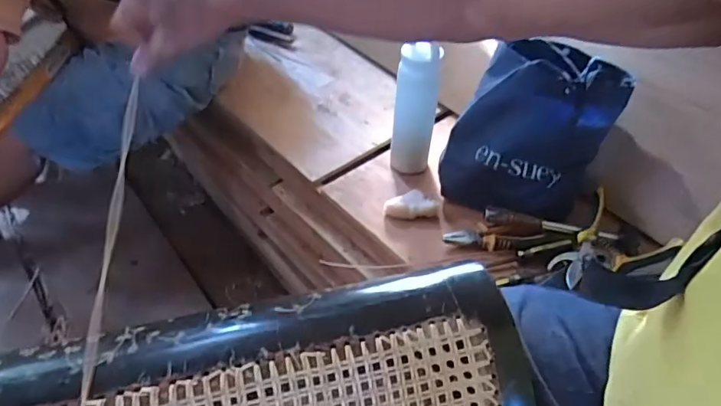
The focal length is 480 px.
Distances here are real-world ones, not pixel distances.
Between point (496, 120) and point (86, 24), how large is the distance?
71.6cm

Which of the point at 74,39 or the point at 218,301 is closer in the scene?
the point at 74,39

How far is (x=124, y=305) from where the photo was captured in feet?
3.13

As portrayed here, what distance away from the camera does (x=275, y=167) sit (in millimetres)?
905

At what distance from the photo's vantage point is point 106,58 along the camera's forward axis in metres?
0.84

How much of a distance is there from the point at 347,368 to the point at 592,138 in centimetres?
49.3

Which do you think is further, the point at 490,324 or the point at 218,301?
the point at 218,301

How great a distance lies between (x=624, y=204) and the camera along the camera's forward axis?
753 millimetres

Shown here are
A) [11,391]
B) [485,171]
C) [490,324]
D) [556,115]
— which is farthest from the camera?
[485,171]

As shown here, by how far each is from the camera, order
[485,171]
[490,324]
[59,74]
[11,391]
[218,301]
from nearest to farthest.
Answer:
[11,391]
[490,324]
[485,171]
[59,74]
[218,301]

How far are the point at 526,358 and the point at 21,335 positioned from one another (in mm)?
909

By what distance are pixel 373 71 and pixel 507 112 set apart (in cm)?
42.2

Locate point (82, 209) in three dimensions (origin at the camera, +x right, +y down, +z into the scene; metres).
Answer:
(-0.678, 0.016, 1.178)

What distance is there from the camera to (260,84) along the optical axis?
1025 millimetres

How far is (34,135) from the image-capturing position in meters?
0.83

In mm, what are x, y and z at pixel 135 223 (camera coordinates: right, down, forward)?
(-511, 46, 1098)

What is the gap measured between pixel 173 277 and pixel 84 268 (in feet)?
0.67

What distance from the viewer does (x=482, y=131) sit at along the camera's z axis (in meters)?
0.70

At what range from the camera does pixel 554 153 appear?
0.69 metres

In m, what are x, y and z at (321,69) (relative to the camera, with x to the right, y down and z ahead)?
(-0.086, -0.290, 1.050)

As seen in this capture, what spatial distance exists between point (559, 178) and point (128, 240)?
879 mm

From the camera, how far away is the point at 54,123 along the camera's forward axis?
83.4cm

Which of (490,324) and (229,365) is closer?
(229,365)
